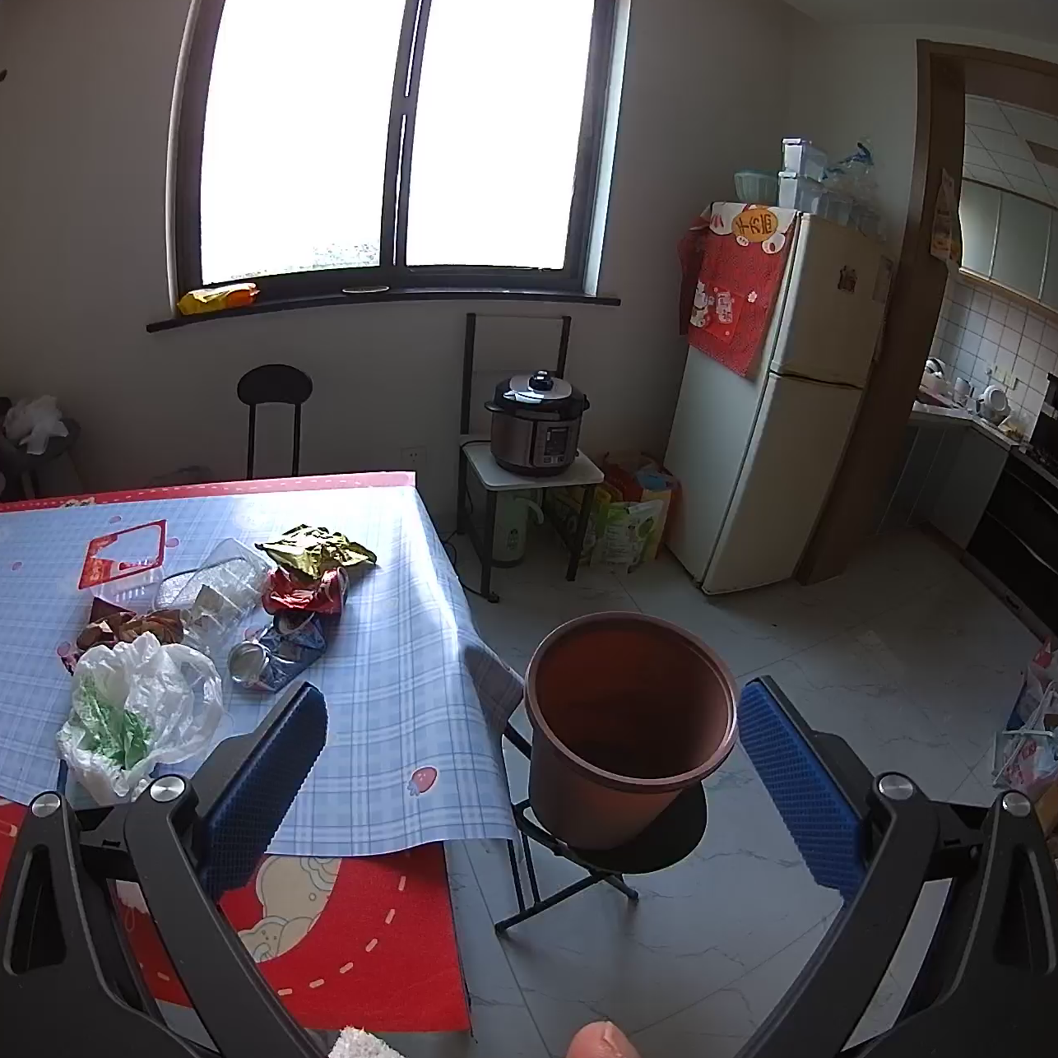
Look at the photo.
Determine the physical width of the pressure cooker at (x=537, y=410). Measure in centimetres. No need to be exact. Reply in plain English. Side to side, the width of the pressure cooker at (x=537, y=410) is about 28 centimetres.
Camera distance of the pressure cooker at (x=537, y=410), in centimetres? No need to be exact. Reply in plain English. Seen from the camera, the pressure cooker at (x=537, y=410) lies at a depth of 141 centimetres.
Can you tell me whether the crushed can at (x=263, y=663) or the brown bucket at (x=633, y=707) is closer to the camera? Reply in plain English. Comparing the crushed can at (x=263, y=663) with the brown bucket at (x=633, y=707), the nearer to the camera is the crushed can.
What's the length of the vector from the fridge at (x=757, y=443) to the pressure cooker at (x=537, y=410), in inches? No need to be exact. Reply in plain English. The fridge at (x=757, y=443) and the pressure cooker at (x=537, y=410) are 28 inches apart.
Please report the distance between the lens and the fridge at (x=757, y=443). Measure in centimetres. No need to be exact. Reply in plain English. Relative to the camera, the fridge at (x=757, y=443) sits at a depth of 146 centimetres.
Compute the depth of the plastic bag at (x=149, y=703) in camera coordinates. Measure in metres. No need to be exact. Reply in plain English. Seen from the camera, the plastic bag at (x=149, y=703) lies at a depth of 0.34 metres.
